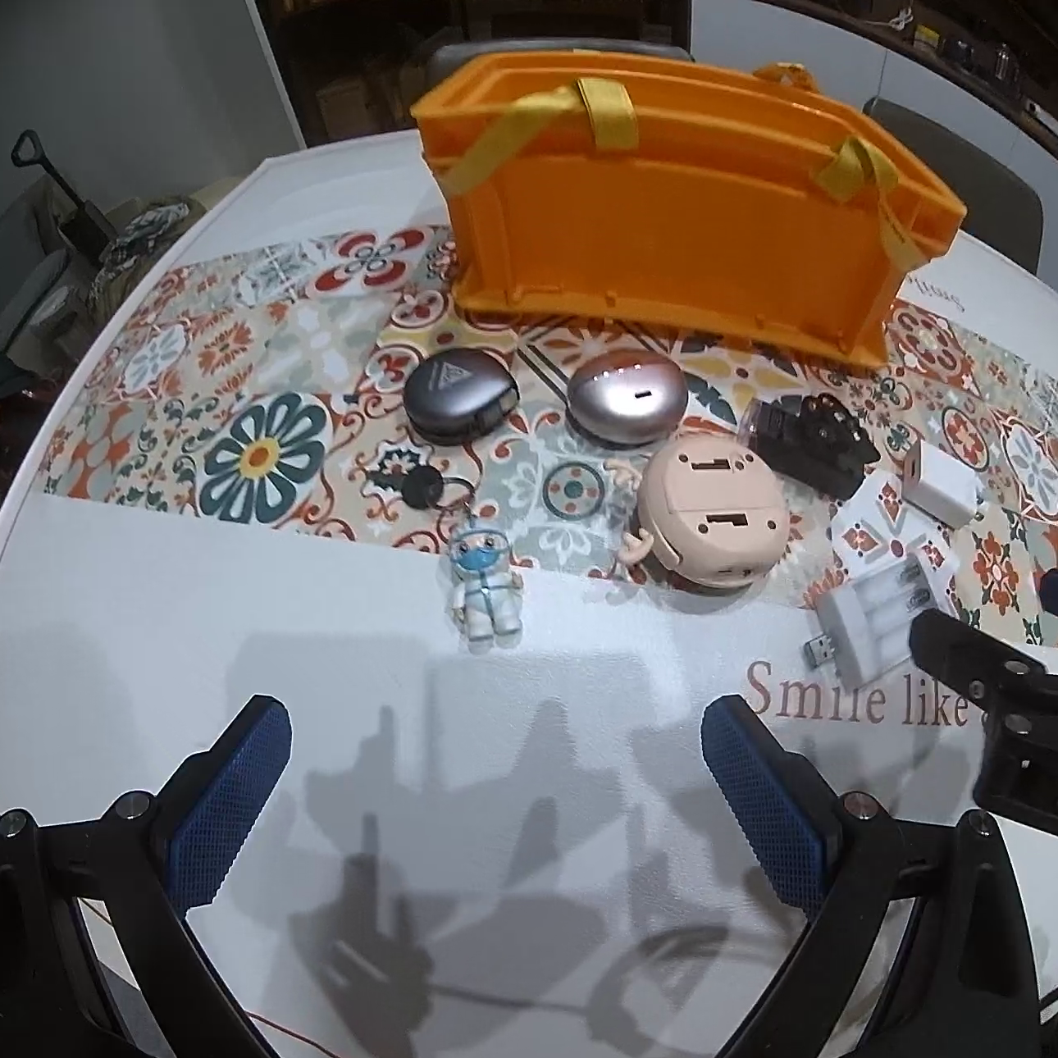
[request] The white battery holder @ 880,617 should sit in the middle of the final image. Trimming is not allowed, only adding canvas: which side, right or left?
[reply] right
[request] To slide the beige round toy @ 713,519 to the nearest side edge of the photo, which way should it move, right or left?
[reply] right
